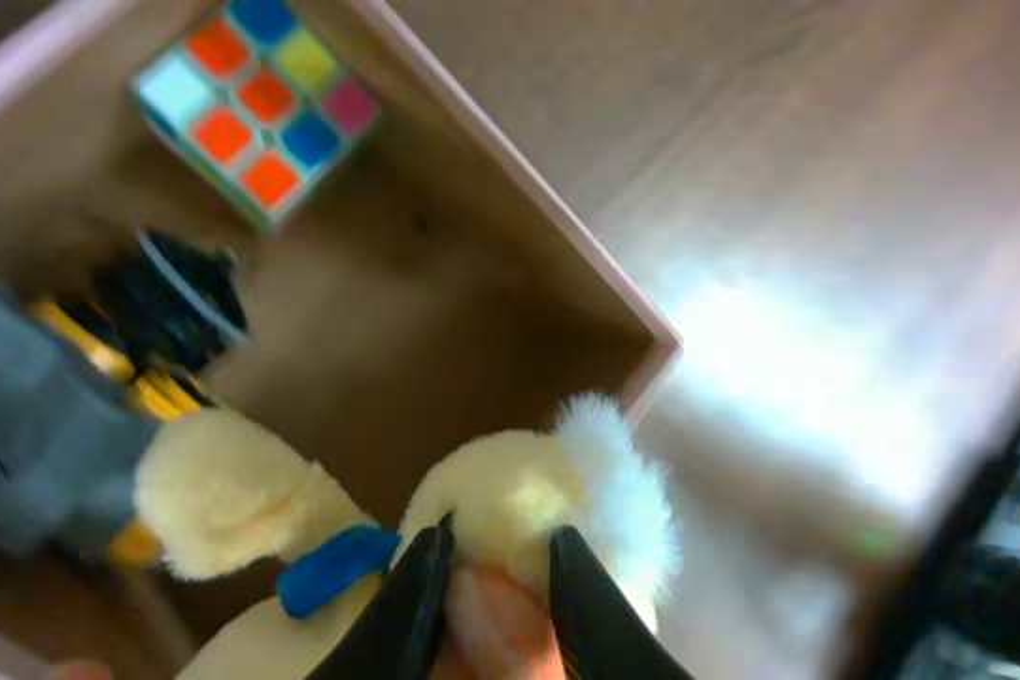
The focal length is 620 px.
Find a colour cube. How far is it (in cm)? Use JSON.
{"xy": [257, 104], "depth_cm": 19.7}
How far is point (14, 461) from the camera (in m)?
0.159
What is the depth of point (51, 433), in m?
0.162
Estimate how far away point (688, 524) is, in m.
0.335
